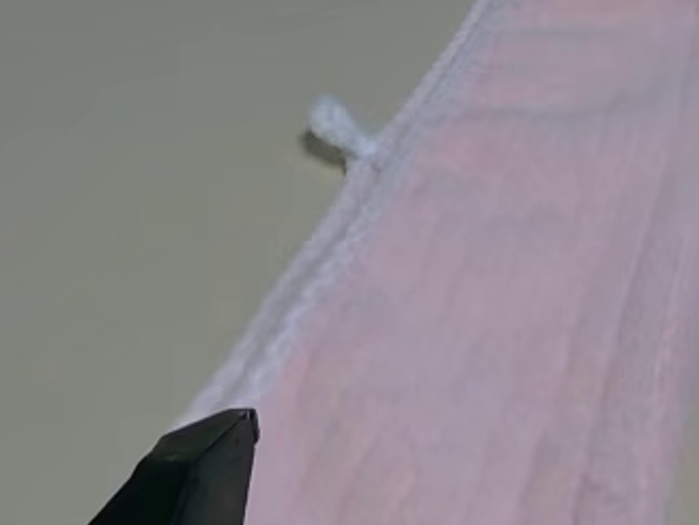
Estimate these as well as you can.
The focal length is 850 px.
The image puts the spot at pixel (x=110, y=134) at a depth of 35 cm.
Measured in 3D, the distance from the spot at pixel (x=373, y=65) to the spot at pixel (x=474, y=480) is 23 cm.
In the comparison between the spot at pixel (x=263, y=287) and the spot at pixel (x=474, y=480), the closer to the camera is the spot at pixel (x=474, y=480).
